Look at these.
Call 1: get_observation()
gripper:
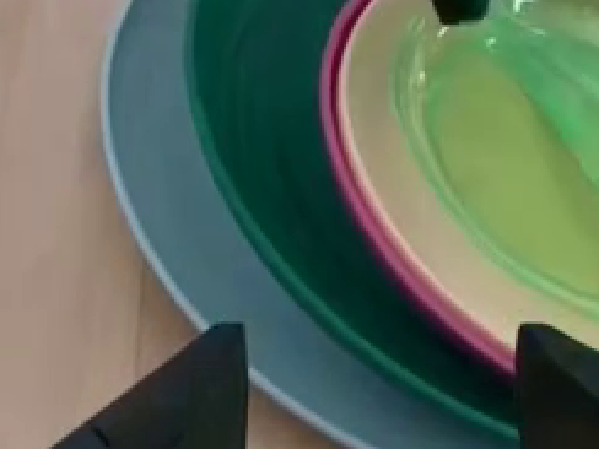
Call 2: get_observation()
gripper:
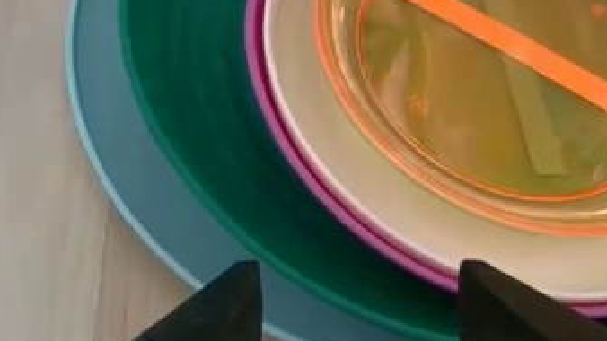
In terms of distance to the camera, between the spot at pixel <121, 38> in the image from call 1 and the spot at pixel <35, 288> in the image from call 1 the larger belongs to the spot at pixel <121, 38> in the image from call 1.
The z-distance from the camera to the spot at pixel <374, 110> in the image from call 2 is 196 mm.
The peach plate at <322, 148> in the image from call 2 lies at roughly 178 mm from the camera.
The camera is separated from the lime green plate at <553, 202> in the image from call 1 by 261 mm.
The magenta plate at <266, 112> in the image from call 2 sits 180 mm from the camera.
